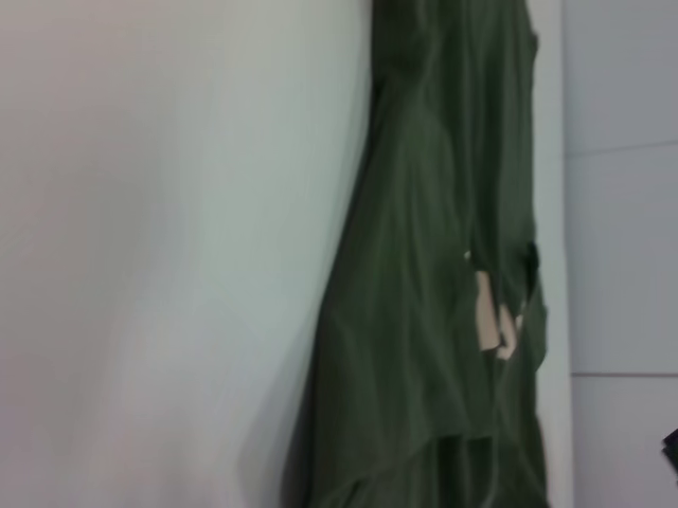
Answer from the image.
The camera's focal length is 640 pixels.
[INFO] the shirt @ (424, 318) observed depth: 31.8 cm
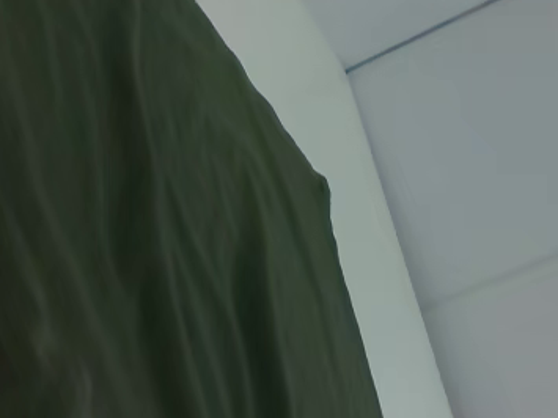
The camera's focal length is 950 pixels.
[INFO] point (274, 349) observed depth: 48.4 cm
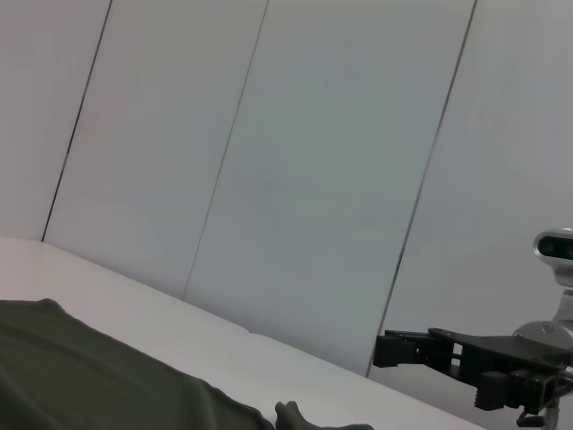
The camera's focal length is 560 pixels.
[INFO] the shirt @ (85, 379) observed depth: 52.4 cm
